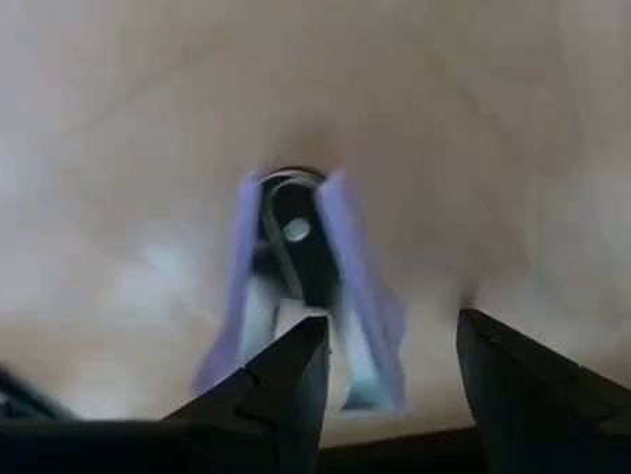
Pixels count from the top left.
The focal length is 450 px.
up/down move to align with the purple staple remover at <301, 261> (tool frame)	up by 0.016 metres
depth to the purple staple remover at <301, 261>	0.106 metres
left or right the purple staple remover at <301, 261>	left
